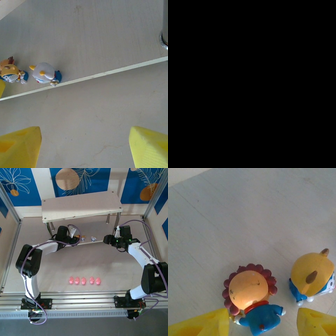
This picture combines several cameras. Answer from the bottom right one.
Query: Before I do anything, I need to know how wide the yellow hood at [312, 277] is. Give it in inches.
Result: About 1.1 in, judging by the image.
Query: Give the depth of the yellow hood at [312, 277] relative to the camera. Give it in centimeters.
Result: Its depth is about 8.7 cm.
